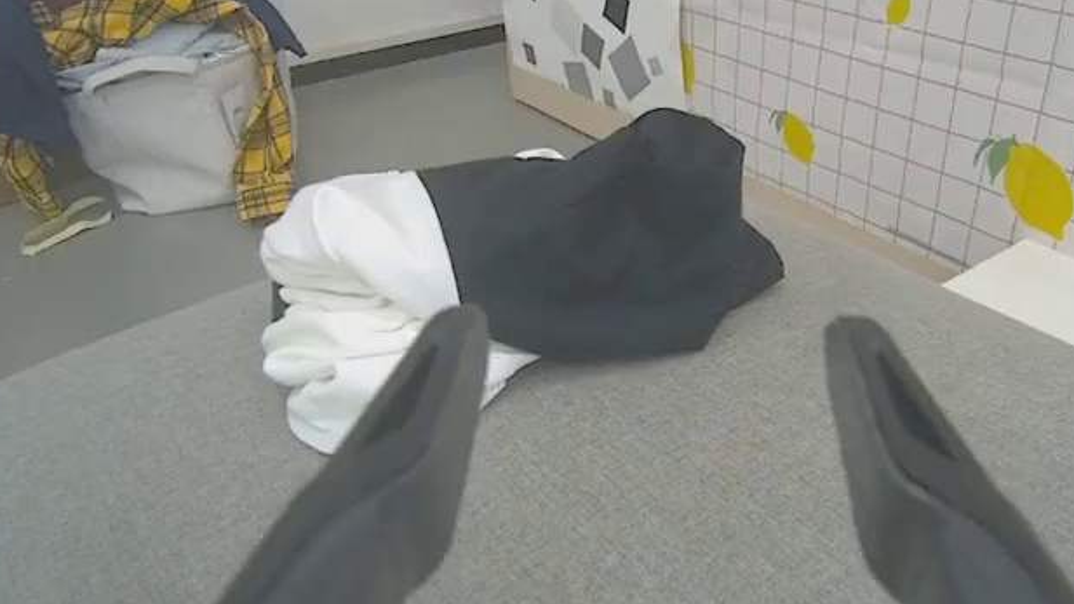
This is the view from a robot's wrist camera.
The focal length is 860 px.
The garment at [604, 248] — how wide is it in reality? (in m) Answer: My estimate is 0.127 m.
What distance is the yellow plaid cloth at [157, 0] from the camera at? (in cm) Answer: 121.2 cm.
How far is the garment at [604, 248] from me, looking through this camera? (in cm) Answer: 36.0 cm.
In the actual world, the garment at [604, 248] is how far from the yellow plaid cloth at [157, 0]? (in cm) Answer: Approximately 113.4 cm.
